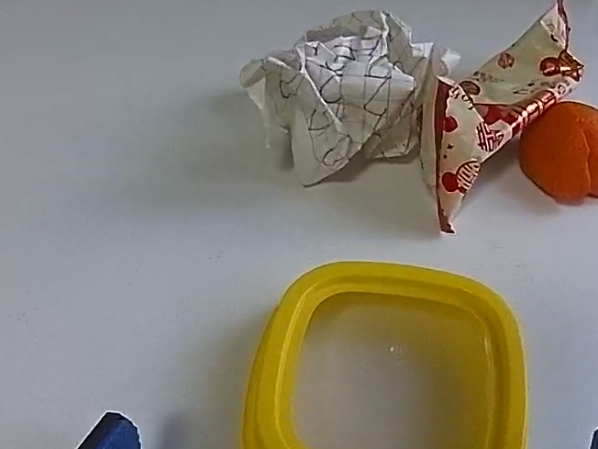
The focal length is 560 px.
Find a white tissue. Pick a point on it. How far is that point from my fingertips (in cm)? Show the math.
Where the fingertips would meet: at (366, 408), depth ~ 13.1 cm
White tissue: at (348, 93), depth ~ 15.6 cm
Forward = object depth - fingertip depth = 15.6 - 13.1 = 2.5 cm
Right of the fingertips ~ -0.5 cm
Down from the fingertips ~ -8.3 cm
Total distance = sqrt(forward**2 + right**2 + down**2) = sqrt(2.5**2 + (-0.5)**2 + (-8.3)**2) = 8.7 cm
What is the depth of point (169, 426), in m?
0.13
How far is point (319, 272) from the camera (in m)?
0.14
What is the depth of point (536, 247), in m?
0.18
